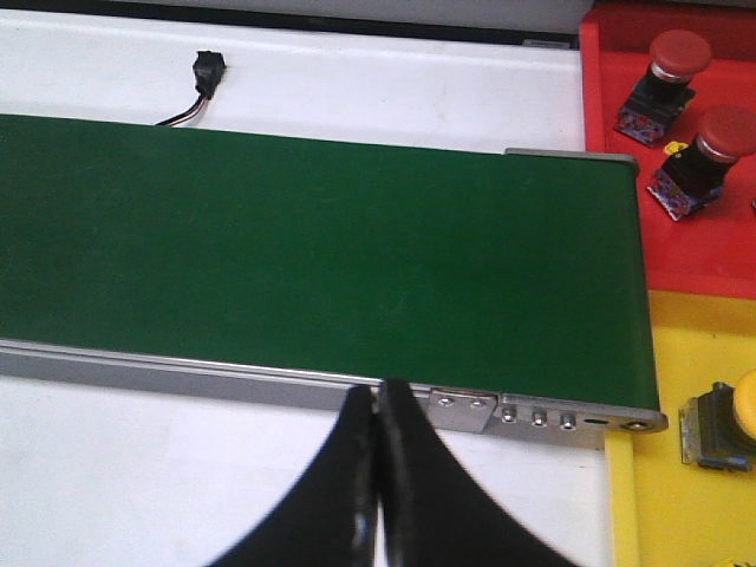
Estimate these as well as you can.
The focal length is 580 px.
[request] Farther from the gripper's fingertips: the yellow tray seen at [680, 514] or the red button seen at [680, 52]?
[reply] the red button
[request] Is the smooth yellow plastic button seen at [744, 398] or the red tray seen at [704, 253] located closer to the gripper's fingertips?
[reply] the smooth yellow plastic button
